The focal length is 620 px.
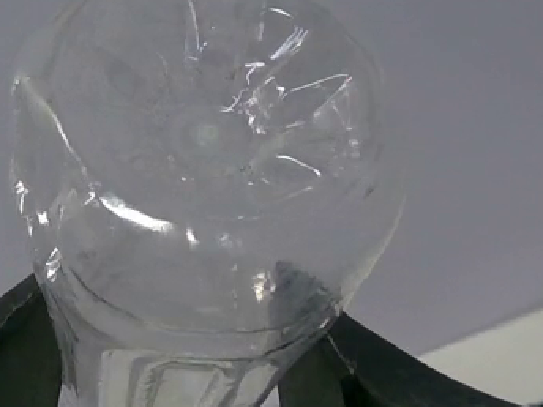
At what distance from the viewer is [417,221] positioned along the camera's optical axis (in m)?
0.62

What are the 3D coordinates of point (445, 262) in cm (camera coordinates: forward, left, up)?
(65.1, -17.4, -6.0)

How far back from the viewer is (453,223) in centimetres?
62.0

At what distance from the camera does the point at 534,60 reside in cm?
51.9

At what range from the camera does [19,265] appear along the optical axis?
0.64 meters

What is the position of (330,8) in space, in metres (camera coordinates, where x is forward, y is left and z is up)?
(0.484, -0.045, 0.150)

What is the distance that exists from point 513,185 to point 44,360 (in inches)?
21.47

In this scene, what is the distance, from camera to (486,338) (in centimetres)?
69.7

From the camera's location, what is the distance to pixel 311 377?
10.0 cm

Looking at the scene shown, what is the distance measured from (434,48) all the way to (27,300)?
45.9 cm

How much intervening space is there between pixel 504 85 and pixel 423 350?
332 millimetres

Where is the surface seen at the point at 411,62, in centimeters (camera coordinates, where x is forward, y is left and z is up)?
(51.7, -11.1, 11.4)

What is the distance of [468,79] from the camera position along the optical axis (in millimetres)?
529

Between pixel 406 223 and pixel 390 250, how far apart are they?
0.04 meters

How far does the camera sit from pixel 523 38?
0.51m

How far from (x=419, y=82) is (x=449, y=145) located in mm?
71

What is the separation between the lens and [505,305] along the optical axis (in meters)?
0.69
